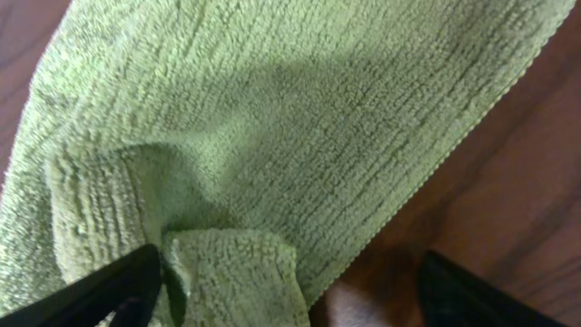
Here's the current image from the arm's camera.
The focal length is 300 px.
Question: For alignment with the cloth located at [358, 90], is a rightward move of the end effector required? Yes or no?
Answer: Yes.

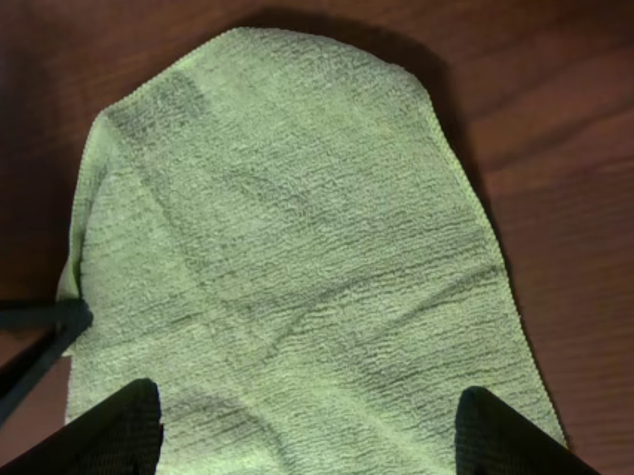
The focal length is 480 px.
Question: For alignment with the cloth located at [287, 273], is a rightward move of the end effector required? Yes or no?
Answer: No.

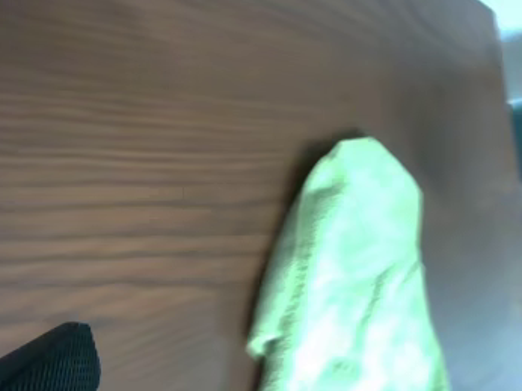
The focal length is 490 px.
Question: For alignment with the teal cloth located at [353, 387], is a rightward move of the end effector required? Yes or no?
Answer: Yes.

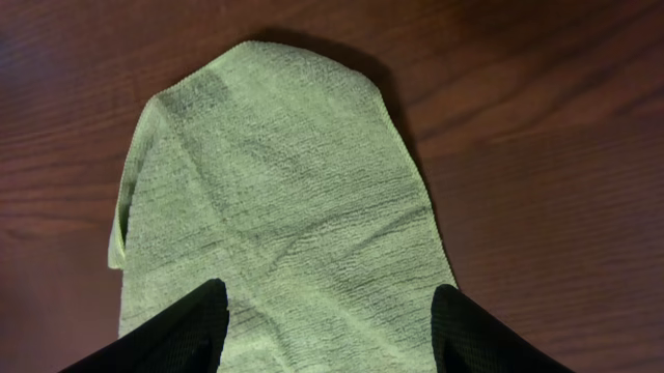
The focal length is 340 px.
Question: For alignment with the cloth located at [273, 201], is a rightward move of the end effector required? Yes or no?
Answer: No.

